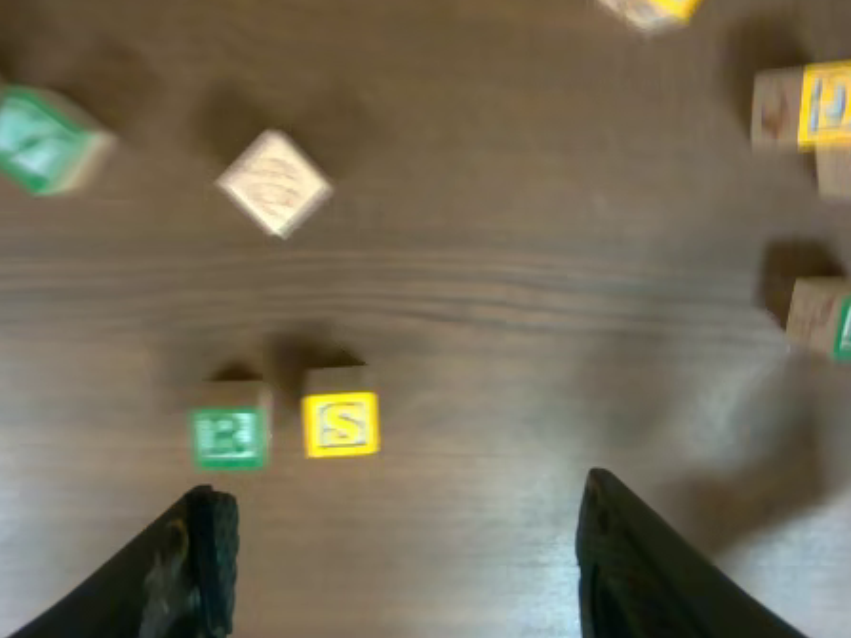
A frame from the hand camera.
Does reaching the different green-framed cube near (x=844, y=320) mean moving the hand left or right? right
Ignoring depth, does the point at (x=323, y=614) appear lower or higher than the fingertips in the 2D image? lower
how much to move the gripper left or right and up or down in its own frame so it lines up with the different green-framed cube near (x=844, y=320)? right by 209 mm, down by 59 mm
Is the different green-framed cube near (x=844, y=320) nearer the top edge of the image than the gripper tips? yes
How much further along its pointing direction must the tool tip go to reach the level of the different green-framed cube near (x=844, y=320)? 177 mm
